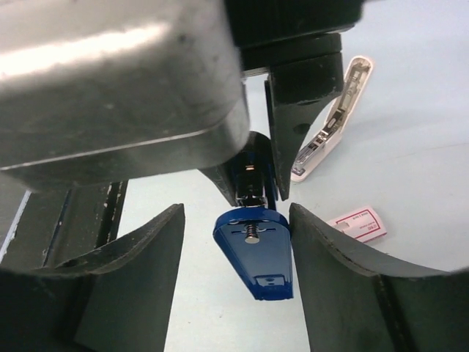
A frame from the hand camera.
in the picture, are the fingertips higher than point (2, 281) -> Yes.
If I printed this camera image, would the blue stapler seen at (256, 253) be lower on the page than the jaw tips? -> Yes.
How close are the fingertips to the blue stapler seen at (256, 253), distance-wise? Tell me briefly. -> The distance separating the blue stapler seen at (256, 253) from the fingertips is 3.3cm.
